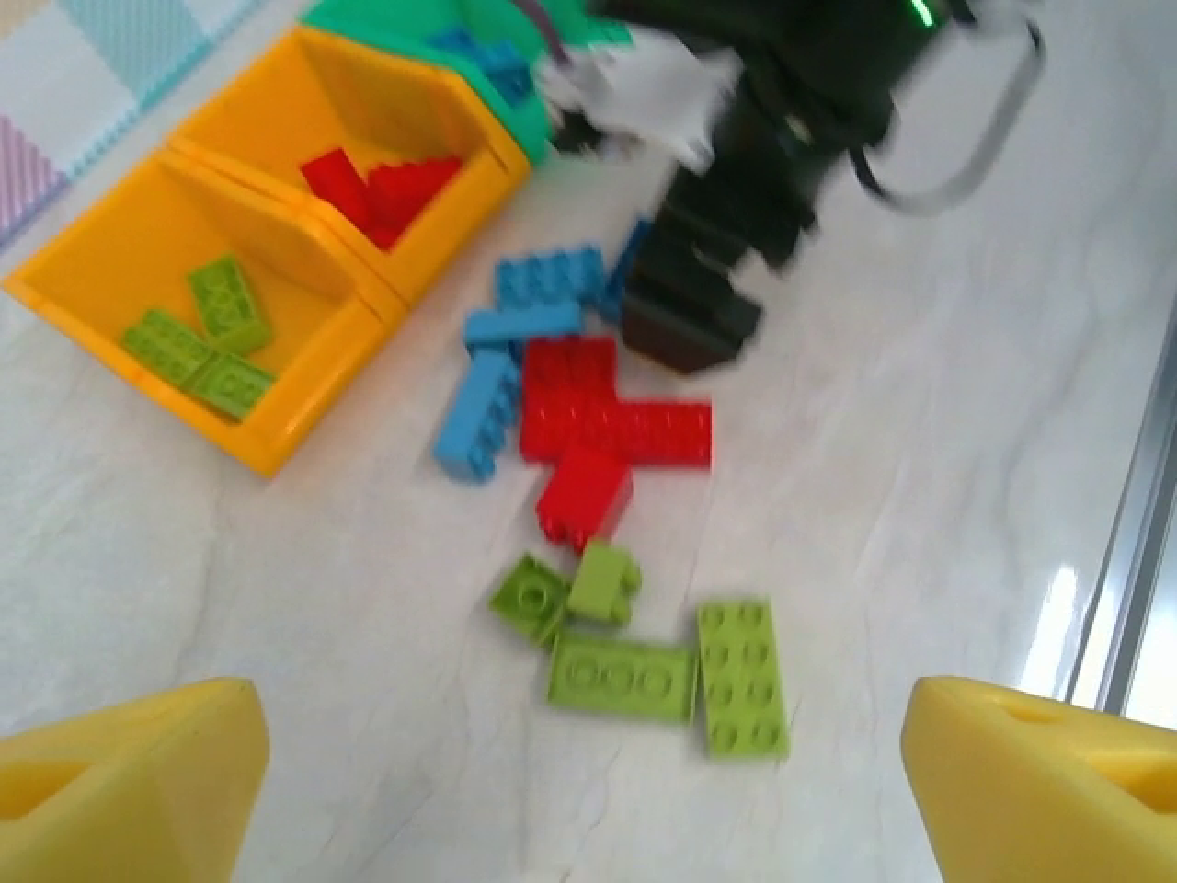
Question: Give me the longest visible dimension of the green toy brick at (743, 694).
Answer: Maybe 6.1 centimeters.

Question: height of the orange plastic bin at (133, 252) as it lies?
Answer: It's 7.9 centimeters tall.

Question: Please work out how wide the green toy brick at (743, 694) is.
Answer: My estimate is 3.1 centimeters.

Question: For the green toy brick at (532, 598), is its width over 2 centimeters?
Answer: Yep

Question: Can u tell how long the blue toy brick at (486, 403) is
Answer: 6.8 centimeters.

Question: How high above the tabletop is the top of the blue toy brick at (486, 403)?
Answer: Its top is 3.2 centimeters up.

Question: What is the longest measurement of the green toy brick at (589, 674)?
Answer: Estimated 6.3 centimeters.

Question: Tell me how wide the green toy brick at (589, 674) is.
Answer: roughly 3.0 centimeters

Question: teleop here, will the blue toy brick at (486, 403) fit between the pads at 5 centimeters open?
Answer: Yep

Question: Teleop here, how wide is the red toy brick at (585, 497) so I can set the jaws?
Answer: Somewhere near 3.8 centimeters.

